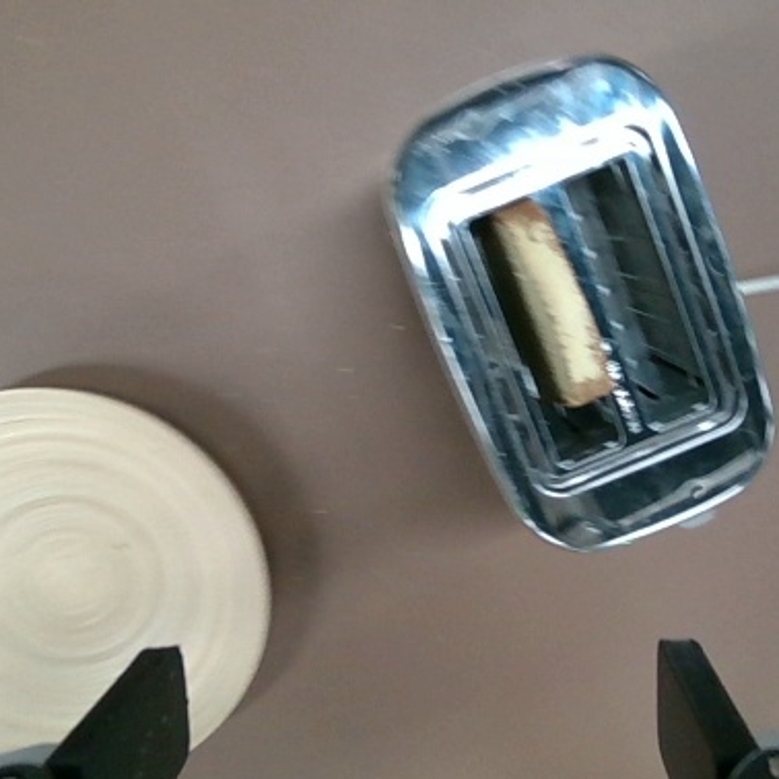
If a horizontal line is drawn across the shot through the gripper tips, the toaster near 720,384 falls above it.
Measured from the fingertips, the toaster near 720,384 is 31 centimetres away.
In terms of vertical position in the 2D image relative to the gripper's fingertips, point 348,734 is further down.
